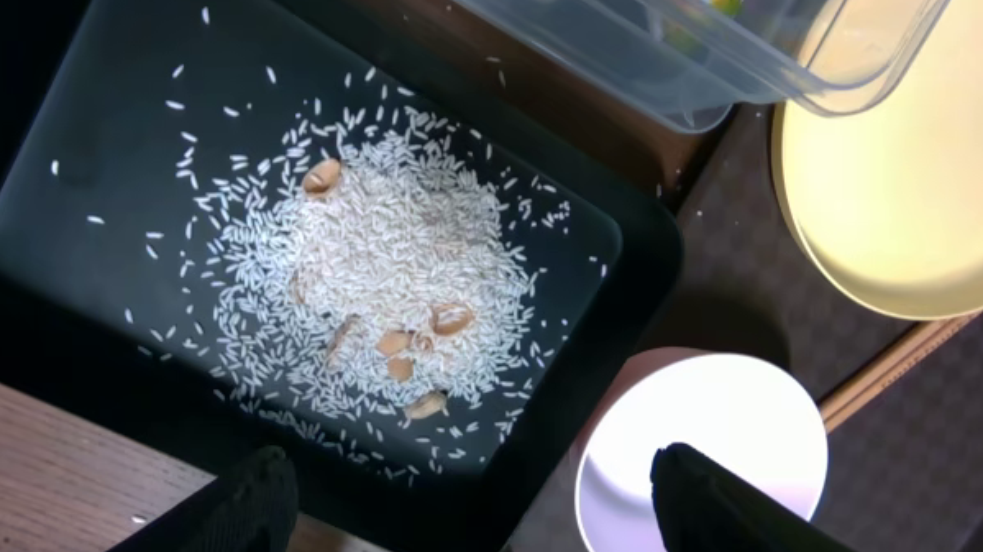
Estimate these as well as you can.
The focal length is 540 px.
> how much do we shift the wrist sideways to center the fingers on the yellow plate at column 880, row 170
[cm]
right: 20.7
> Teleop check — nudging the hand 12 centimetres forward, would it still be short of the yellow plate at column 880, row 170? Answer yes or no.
yes
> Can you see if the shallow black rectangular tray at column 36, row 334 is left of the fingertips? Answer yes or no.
yes
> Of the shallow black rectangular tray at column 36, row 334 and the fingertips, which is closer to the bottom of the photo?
the fingertips
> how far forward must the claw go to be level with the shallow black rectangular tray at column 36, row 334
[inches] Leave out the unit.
4.8
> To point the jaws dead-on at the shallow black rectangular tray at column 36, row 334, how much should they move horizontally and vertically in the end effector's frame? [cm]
left: 18.6, down: 4.6
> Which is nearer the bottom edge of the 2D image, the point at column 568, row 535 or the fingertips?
the point at column 568, row 535
